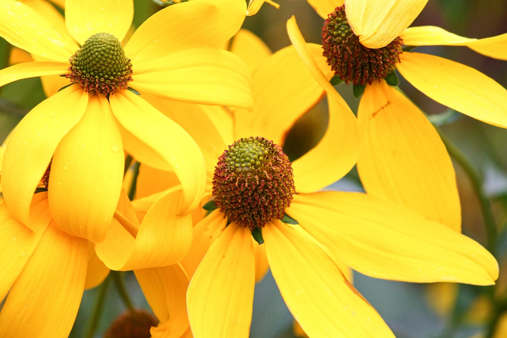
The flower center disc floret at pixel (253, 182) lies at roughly 7.2in from the camera.
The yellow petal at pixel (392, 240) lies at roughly 7.1in from the camera.
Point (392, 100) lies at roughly 7.6in from the camera.
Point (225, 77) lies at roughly 6.9in from the camera.
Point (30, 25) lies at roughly 6.8in from the camera.
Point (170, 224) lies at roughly 6.1in from the camera.
